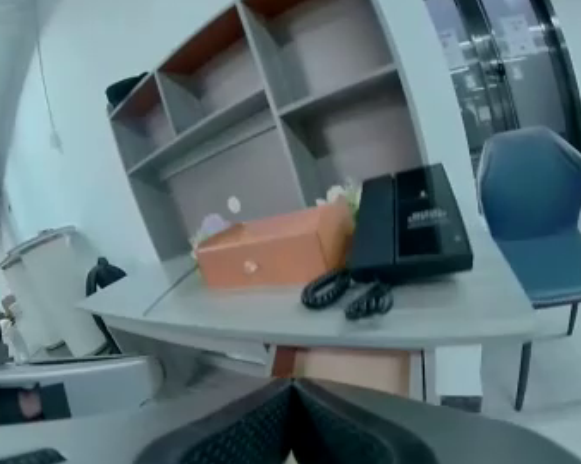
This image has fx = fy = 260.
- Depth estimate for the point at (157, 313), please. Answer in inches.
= 16.0
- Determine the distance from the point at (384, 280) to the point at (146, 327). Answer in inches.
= 20.2
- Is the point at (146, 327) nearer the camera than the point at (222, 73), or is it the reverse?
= point at (146, 327)
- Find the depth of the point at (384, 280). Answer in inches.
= 9.8
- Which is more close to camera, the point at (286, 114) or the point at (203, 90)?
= point at (286, 114)
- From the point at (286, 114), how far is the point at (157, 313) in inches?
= 18.4
